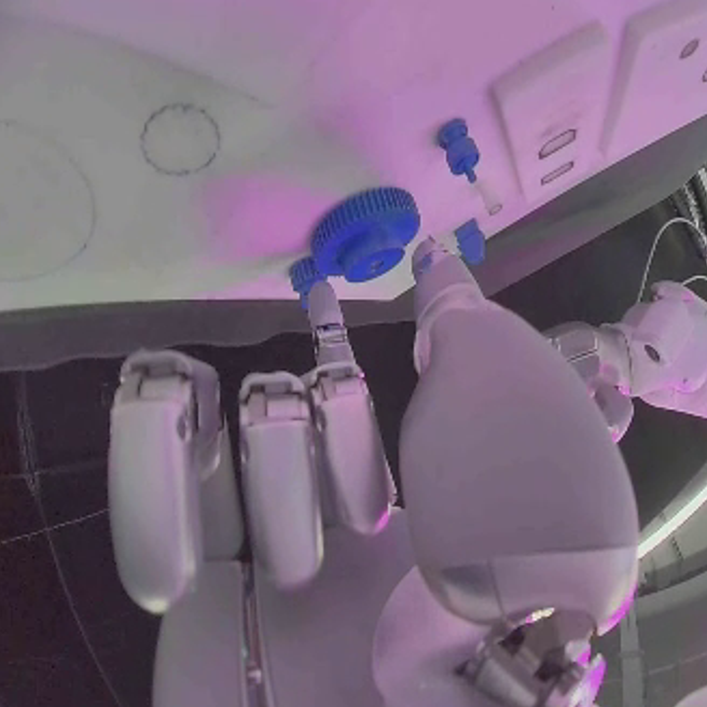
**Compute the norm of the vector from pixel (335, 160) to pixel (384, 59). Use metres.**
0.041

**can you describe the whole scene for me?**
a pale robot hand is reaching its fingers to the edge of a white surface where several blue plastic parts are lying, including a large toothed gear. flat pale pieces with slots and holes sit off to the right, and part of another robot hand shows at the right side. the floor below is dark and the light has a pink tint.

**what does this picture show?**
a robot hand reaching toward blue plastic gears and other small blue parts on a white work surface.

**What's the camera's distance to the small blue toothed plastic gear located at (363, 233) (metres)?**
0.140

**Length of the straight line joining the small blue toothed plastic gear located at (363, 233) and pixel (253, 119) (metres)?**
0.074

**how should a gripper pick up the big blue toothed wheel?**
grip it gently by opposite sides of its rim or by the raised hub, keeping clear of the small parts nearby.

